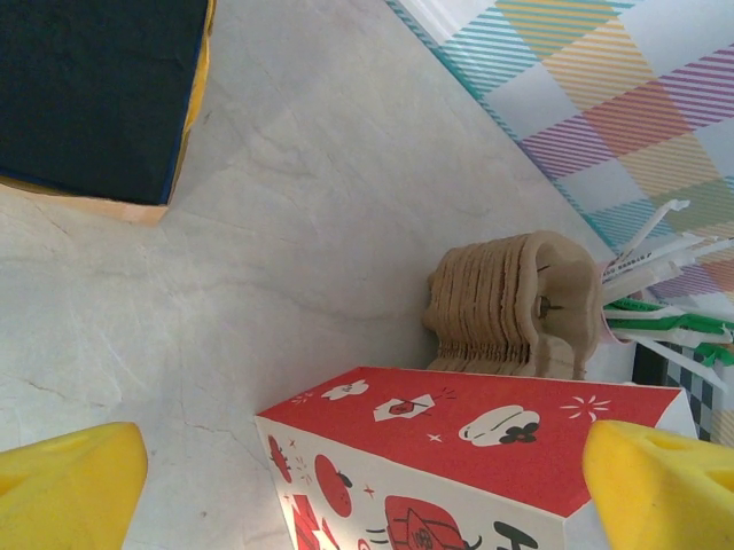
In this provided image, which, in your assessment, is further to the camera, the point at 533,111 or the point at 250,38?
the point at 533,111

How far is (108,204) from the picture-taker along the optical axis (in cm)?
28.3

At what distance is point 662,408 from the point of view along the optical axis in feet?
0.649

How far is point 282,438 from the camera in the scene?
322 mm

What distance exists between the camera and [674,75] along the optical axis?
475mm

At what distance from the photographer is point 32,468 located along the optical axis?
71 millimetres

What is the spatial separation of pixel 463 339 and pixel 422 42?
0.357 m

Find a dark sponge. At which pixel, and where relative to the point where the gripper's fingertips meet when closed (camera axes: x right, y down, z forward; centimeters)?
[98,92], offset (-17.1, -15.5, 19.6)

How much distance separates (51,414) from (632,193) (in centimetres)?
71.0

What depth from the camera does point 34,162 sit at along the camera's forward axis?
0.262m

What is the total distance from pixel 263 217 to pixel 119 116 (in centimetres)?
13.2

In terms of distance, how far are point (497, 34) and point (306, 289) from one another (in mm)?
370

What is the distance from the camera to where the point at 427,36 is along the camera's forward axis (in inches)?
21.27

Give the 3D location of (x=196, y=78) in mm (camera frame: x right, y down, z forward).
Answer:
(-120, -145, 327)

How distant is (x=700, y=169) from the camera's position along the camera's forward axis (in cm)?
56.0

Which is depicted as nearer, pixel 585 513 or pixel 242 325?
pixel 585 513

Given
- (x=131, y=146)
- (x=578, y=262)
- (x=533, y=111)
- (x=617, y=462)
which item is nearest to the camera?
(x=617, y=462)

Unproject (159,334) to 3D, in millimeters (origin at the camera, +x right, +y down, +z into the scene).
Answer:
(-147, 42, 329)
